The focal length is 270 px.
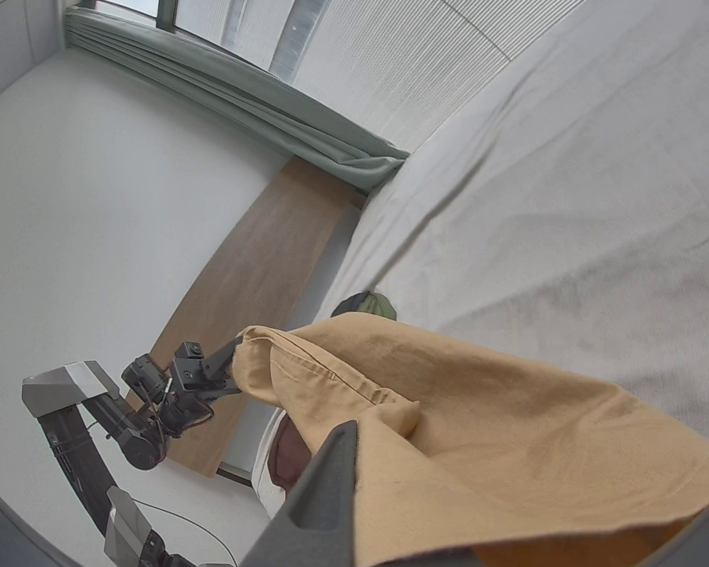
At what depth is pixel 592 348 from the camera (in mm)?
184

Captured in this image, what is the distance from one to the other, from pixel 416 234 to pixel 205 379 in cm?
53.2

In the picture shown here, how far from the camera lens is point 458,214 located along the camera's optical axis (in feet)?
1.697

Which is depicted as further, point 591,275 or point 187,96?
point 187,96

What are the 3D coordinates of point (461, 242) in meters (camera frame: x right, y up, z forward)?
(0.191, 0.074, 0.459)

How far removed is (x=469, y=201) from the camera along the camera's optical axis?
499 millimetres

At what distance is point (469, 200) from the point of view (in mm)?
504

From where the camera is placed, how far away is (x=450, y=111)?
3.330 ft

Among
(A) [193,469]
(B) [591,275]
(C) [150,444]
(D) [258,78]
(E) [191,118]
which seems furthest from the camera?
(E) [191,118]

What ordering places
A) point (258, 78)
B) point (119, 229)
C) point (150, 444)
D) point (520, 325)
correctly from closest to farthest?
point (520, 325)
point (150, 444)
point (119, 229)
point (258, 78)

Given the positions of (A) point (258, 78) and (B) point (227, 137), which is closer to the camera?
(A) point (258, 78)

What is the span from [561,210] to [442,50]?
989mm

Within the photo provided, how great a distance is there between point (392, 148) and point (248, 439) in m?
1.393

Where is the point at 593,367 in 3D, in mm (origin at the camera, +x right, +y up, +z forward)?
(203, -72, 175)

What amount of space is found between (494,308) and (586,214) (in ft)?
0.521

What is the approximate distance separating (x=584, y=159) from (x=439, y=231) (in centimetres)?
31.1

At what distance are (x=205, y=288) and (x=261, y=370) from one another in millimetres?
840

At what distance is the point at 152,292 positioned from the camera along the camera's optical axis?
0.890 metres

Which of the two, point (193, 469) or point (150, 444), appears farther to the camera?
point (193, 469)

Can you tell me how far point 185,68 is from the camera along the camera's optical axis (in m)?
1.022

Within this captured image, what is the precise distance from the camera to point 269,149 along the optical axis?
136.3 centimetres

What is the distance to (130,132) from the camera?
1020mm

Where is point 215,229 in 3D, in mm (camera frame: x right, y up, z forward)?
(-613, 237, 1095)
